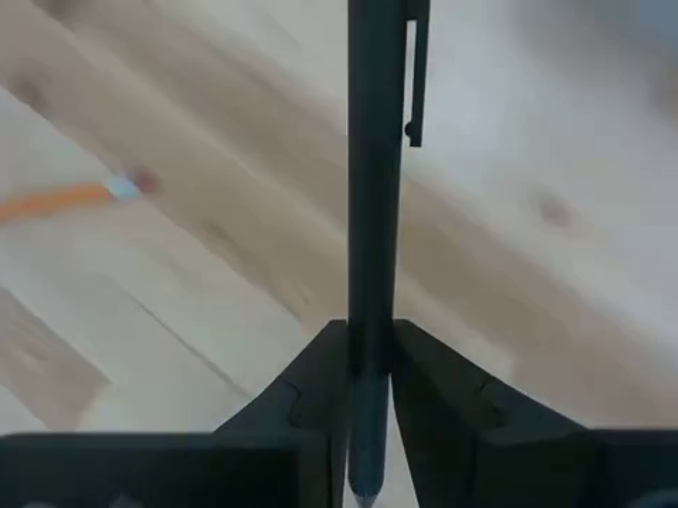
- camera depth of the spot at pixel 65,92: 22 centimeters.
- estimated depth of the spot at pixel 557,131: 18 centimeters.
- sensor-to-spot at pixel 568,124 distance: 18 centimeters.
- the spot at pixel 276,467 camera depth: 4 centimeters.
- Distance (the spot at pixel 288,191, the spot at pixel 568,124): 12 centimeters.
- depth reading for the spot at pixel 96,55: 22 centimeters.
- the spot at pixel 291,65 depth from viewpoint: 20 centimeters.
